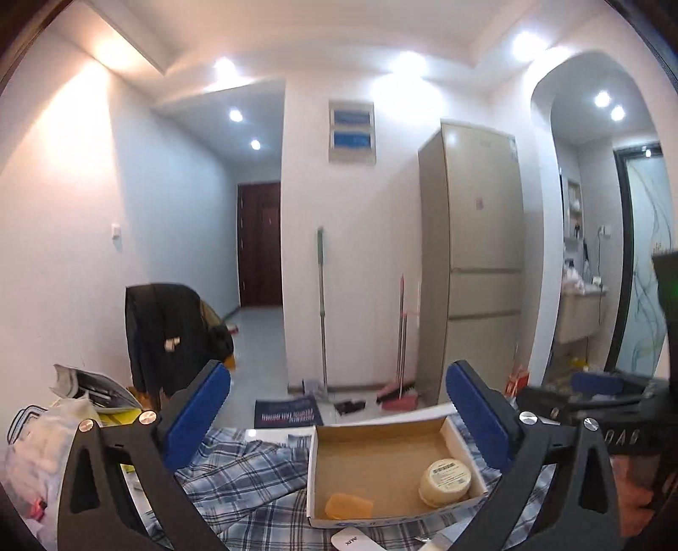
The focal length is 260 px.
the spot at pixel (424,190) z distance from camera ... 1.53 meters
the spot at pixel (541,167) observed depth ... 1.21 meters
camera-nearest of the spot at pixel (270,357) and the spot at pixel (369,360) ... the spot at pixel (369,360)
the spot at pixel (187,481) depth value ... 0.26 meters
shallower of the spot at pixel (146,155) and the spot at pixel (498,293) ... the spot at pixel (498,293)
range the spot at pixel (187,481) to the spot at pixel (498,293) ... 1.52 meters
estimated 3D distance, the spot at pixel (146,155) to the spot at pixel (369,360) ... 2.50 meters
